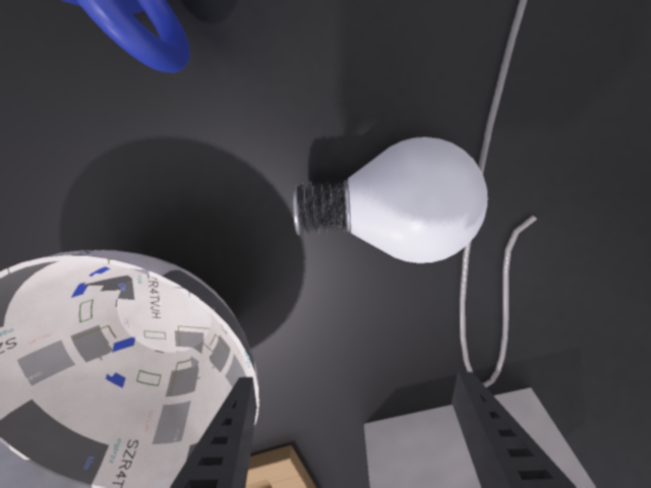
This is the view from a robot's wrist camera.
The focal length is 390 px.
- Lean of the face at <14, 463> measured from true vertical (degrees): 0°
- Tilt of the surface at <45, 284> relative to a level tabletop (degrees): 59°
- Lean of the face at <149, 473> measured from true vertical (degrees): 15°
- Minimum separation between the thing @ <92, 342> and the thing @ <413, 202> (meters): 0.048 m
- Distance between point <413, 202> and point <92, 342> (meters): 0.207 m
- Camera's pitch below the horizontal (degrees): 67°
